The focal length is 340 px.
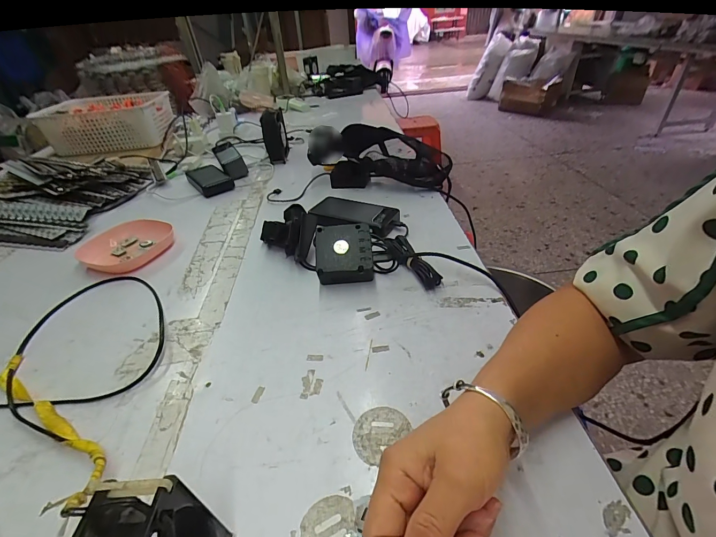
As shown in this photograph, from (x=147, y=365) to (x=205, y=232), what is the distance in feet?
1.031

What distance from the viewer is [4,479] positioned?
31.4 centimetres

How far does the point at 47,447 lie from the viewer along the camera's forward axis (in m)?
0.335

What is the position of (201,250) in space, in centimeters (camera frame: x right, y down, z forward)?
(-27.5, -3.1, 60.0)

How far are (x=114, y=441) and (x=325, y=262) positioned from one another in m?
0.291

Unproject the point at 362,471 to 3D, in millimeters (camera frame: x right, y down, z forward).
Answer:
(4, 173, 292)

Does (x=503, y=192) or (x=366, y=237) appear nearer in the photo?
(x=366, y=237)

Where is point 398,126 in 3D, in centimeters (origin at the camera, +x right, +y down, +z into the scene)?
(24.8, -87.1, 209.5)

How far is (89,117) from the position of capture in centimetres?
112.0

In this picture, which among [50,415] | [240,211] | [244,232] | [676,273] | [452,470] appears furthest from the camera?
[240,211]

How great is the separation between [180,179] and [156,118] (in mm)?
540

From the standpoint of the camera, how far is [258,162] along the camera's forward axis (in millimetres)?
968

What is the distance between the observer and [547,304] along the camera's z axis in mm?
351

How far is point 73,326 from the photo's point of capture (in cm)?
46.6

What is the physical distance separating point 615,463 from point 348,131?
2.288ft

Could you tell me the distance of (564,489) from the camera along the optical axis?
270 mm

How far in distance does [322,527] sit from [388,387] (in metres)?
0.133

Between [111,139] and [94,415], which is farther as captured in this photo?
[111,139]

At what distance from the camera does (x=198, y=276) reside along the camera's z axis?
54.1cm

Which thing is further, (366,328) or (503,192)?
(503,192)

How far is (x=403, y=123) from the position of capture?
2161 millimetres

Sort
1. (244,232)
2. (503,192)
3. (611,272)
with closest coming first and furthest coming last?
1. (611,272)
2. (244,232)
3. (503,192)

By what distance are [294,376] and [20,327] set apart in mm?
430
